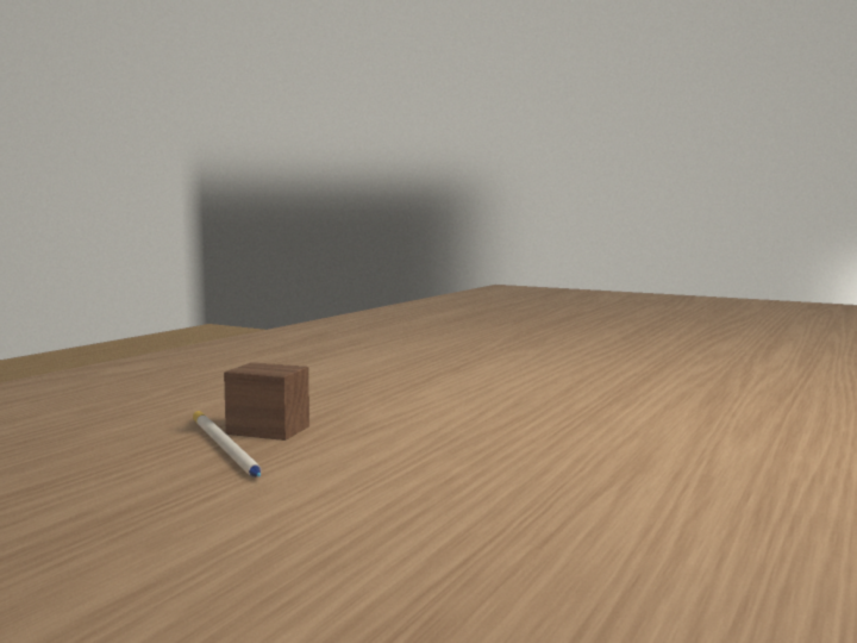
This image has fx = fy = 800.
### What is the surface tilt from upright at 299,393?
0 degrees

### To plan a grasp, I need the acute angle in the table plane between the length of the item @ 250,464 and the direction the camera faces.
29 degrees

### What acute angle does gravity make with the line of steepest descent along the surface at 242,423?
0 degrees

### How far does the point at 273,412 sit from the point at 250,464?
3 in

